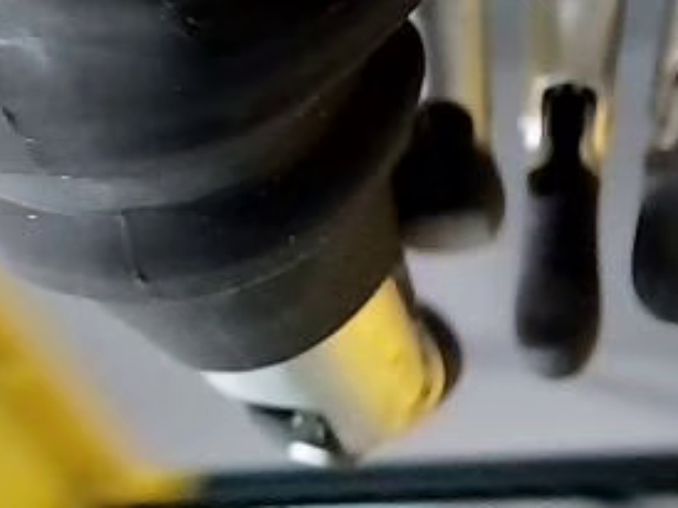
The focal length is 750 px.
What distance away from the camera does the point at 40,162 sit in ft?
0.194

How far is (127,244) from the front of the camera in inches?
2.50

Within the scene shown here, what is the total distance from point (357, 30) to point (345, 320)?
32 mm

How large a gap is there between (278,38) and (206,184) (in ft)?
0.043

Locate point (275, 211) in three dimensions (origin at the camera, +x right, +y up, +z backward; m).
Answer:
(-0.005, 0.004, -0.066)

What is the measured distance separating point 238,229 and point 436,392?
5.8cm

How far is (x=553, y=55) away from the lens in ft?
0.450

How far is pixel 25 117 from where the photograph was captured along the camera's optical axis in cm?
5.7

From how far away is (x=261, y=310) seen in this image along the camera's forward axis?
0.075 m

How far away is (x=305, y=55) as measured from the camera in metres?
0.059

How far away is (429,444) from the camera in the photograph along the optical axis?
830mm

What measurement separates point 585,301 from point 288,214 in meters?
0.062

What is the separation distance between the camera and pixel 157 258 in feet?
0.210

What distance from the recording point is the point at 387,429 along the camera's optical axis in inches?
3.93

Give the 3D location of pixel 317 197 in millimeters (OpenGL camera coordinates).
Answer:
(-2, 5, -68)

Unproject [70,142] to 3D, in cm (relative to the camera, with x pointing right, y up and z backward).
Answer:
(-1.9, 0.8, -5.8)
